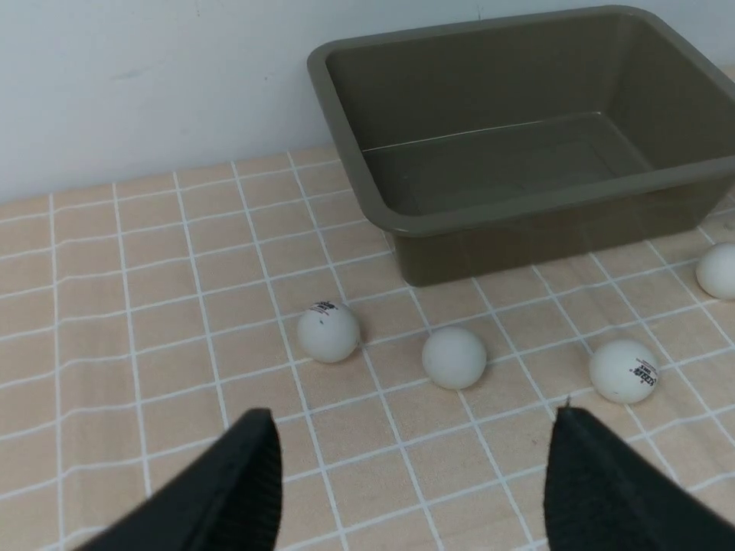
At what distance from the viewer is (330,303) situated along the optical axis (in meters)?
0.44

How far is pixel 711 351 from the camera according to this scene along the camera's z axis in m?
0.46

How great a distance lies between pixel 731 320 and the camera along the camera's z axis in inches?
18.69

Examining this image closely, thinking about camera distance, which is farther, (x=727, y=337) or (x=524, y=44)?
(x=524, y=44)

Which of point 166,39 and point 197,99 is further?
point 197,99

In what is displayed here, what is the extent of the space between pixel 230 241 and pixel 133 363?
0.12m

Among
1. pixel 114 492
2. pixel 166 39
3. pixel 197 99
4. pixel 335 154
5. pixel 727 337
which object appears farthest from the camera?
pixel 335 154

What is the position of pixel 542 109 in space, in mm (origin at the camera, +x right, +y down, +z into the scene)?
(160, -152, 628)

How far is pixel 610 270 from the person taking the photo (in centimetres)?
50.8

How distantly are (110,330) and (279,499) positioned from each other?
0.39 meters

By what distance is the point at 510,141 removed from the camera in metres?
0.61

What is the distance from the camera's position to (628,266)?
511mm

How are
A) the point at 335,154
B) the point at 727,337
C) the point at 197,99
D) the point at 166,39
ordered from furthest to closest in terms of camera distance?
1. the point at 335,154
2. the point at 197,99
3. the point at 166,39
4. the point at 727,337

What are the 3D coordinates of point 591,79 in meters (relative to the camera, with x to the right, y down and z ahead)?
(0.203, -0.178, 0.623)

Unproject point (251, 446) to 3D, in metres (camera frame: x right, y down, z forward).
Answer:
(-0.016, 0.024, 0.099)

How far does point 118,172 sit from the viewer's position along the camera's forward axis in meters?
0.58

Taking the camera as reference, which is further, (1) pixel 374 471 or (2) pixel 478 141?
(2) pixel 478 141

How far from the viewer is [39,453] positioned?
1.350 ft

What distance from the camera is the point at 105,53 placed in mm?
515

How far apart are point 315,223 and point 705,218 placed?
313mm

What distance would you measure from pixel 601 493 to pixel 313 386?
0.36m

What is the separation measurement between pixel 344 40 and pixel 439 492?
14.06 inches

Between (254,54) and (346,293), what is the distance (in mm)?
207
